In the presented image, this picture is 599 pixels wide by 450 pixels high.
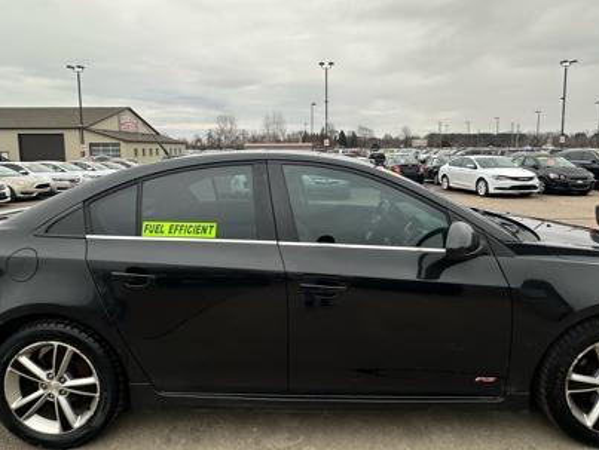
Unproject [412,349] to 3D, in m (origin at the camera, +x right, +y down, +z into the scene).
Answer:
(0.62, 0.67, 2.28)

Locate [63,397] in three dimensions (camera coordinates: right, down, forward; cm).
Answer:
(-132, 95, 242)

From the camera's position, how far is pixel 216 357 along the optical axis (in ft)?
7.66

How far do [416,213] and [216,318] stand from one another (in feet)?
4.20

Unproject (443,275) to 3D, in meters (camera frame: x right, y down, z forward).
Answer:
(0.78, 0.26, 2.22)

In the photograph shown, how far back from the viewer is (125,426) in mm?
2608

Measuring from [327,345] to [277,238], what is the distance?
2.10 feet

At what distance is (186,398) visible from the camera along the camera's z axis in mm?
2404

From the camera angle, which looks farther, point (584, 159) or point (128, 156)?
point (128, 156)

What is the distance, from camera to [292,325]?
2.27m

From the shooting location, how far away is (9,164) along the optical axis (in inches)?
704

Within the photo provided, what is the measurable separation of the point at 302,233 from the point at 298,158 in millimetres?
489

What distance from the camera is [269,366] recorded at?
233 centimetres

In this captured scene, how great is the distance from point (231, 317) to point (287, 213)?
0.65 m

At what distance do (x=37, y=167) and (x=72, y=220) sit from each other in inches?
778

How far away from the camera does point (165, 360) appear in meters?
2.36

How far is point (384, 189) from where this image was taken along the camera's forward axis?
2431 millimetres

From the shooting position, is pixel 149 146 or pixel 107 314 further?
pixel 149 146

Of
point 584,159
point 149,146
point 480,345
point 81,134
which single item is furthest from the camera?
point 149,146

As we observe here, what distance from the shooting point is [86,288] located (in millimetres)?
2280

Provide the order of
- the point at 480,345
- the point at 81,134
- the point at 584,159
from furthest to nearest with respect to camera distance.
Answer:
the point at 81,134, the point at 584,159, the point at 480,345

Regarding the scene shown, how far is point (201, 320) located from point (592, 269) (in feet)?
7.11

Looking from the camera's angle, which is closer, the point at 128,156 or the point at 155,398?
the point at 155,398
